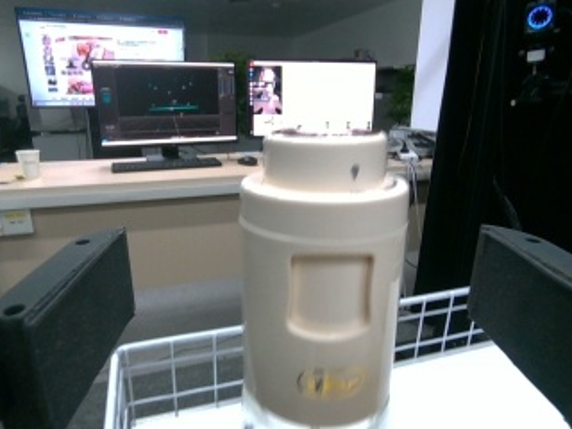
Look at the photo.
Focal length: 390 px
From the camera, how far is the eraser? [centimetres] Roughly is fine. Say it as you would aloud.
Not in view
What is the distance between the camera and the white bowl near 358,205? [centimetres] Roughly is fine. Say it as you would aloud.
Not found
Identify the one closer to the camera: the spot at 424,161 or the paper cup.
The paper cup
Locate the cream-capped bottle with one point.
322,269
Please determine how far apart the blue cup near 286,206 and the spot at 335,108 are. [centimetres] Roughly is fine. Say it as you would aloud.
Blue cup not visible
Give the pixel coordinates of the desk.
70,183
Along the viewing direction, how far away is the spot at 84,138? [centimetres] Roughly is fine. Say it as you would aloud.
Three hundred eighty-four centimetres
